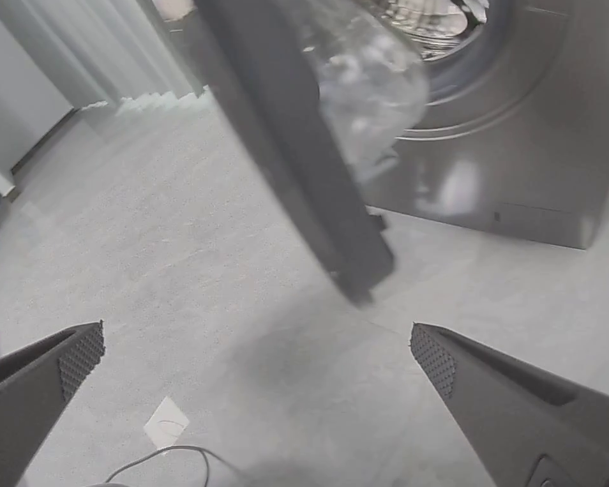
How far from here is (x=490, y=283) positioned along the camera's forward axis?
0.548m

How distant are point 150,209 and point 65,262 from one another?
46.4 cm

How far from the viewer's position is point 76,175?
1.743 meters

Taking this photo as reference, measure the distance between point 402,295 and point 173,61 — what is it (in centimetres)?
137.7

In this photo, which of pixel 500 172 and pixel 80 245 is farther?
pixel 80 245

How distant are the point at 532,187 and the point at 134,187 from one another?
4.442ft

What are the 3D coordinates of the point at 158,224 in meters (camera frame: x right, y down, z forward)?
(-0.481, -0.048, 1.049)

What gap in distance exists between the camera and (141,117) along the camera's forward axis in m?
1.857

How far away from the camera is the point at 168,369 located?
0.704 m

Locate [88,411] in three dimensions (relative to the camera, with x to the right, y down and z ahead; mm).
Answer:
(-504, 445, 703)

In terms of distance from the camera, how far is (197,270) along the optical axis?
2.803ft

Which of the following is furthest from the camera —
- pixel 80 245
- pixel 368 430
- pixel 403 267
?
pixel 80 245

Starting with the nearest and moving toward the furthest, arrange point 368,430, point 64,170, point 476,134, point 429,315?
point 476,134
point 368,430
point 429,315
point 64,170

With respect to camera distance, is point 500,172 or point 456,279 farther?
point 456,279

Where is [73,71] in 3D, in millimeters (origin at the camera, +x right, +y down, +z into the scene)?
(-1795, -1280, 1967)

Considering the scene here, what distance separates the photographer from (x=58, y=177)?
1.898 metres

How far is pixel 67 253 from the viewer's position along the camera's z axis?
1197mm

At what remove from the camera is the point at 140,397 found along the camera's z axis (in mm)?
684

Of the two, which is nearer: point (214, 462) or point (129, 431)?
point (214, 462)

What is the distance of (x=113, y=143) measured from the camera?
5.797 ft

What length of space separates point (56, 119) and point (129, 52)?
1.822 m

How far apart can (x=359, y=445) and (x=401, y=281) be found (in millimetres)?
283

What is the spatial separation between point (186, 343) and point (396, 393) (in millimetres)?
457
